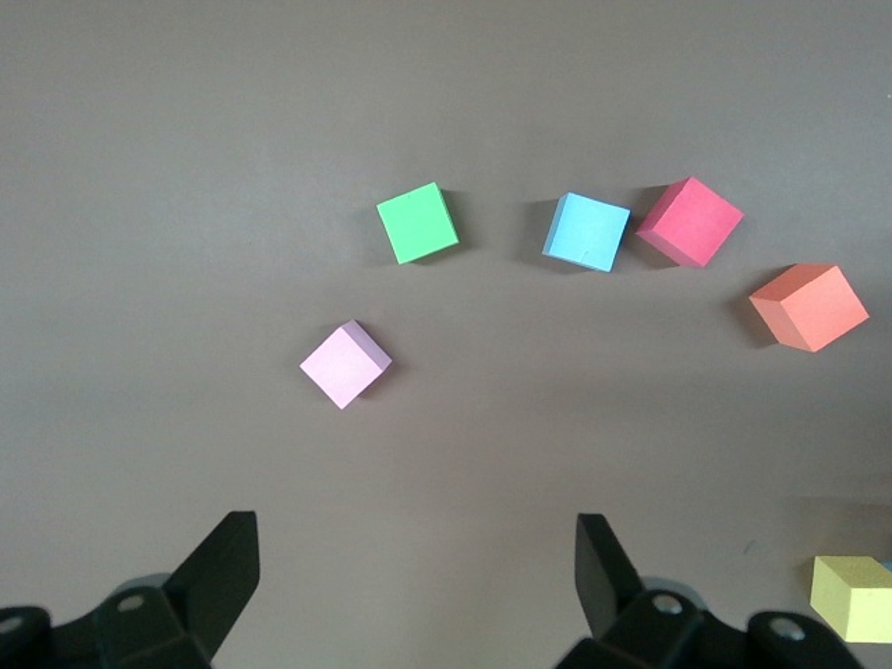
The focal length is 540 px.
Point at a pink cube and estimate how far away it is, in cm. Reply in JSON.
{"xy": [349, 361], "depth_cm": 53.9}
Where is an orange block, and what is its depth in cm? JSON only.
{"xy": [810, 305], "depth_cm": 50.5}
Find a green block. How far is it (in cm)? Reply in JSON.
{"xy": [416, 219], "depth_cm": 51.2}
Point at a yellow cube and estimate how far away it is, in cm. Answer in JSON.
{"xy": [850, 586], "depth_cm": 55.4}
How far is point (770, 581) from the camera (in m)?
0.615
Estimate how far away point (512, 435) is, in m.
0.603
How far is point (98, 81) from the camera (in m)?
0.564
